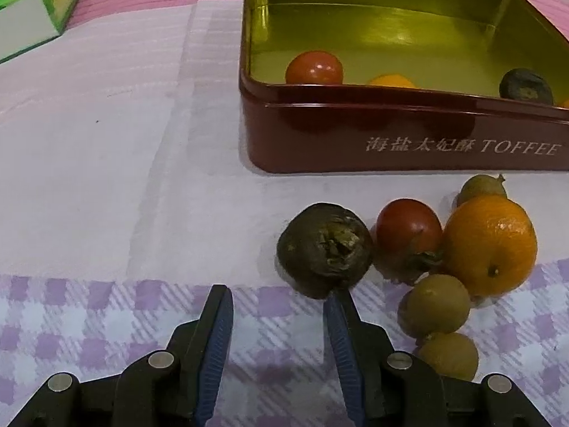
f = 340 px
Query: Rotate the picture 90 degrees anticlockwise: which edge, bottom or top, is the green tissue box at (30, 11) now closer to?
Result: bottom
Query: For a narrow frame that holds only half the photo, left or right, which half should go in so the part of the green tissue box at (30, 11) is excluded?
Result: right
